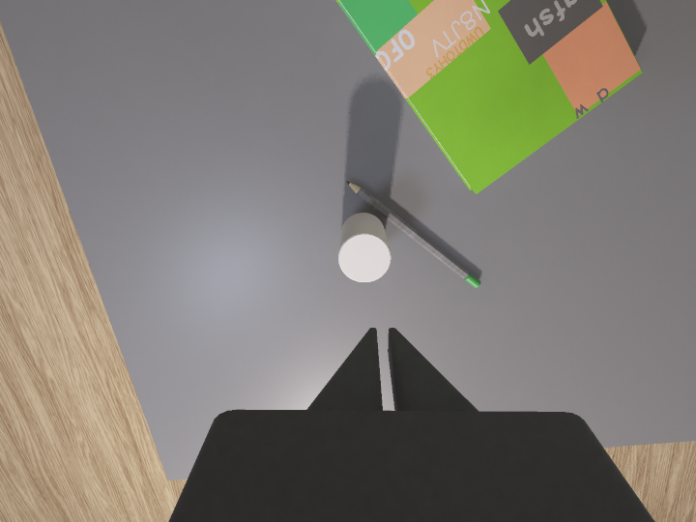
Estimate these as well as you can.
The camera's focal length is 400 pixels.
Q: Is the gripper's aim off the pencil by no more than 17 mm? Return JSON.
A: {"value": false}
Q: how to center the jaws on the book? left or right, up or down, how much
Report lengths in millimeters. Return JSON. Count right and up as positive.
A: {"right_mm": 81, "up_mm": 111}
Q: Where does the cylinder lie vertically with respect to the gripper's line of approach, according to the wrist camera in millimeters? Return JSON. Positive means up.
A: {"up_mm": 1}
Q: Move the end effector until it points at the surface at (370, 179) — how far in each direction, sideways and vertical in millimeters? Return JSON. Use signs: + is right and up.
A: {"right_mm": -1, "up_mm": 35}
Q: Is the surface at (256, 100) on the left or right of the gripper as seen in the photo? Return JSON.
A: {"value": "left"}
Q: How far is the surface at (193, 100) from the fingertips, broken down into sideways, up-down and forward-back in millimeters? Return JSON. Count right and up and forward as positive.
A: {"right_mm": -132, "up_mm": 93, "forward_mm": 169}
